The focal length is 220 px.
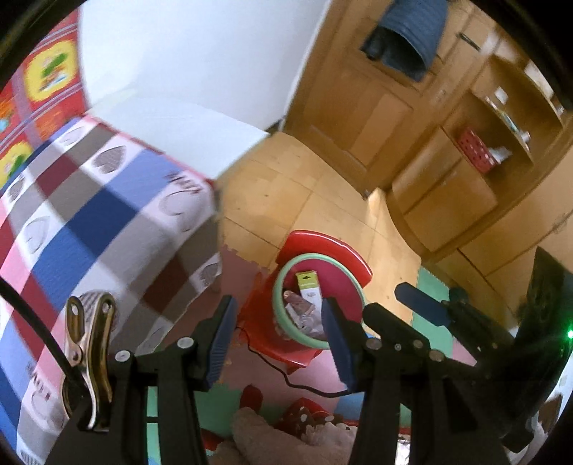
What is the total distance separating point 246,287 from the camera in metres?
0.979

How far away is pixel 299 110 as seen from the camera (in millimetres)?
1432

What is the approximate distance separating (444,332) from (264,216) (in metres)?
1.477

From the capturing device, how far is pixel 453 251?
1.084m

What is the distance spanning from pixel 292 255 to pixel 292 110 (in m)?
1.348

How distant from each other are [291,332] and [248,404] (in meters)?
0.556

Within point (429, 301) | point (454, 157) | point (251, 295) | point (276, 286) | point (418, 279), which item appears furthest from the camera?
point (418, 279)

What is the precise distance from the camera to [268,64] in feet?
2.719

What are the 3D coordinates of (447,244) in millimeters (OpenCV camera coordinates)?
(1134, 3, 1141)

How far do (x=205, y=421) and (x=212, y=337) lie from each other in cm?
93.1

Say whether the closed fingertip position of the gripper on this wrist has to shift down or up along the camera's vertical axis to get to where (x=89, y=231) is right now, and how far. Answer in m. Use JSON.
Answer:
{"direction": "up", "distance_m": 0.049}

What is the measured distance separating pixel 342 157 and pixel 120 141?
1473mm

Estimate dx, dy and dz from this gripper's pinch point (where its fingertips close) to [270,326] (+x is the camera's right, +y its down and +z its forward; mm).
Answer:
(-21, 225, 534)

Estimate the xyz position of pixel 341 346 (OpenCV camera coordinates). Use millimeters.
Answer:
(27, 42, 81)

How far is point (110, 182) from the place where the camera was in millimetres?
210

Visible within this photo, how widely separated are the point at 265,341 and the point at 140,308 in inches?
20.01

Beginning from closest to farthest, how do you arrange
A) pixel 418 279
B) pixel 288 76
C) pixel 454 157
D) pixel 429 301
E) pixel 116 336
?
pixel 429 301 < pixel 116 336 < pixel 454 157 < pixel 288 76 < pixel 418 279

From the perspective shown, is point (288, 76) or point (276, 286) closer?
point (276, 286)

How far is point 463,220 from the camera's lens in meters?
0.971

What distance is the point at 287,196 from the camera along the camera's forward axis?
130.2cm

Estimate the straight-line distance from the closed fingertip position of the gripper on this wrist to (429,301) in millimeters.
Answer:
128

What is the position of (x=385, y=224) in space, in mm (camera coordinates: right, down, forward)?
(774, -142, 1428)

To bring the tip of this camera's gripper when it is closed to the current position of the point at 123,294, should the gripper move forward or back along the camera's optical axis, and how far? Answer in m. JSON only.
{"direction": "forward", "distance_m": 0.037}

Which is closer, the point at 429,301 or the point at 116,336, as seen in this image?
the point at 429,301

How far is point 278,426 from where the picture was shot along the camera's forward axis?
625 mm

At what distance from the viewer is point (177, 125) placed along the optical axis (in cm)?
28.6

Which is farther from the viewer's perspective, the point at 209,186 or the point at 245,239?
the point at 245,239
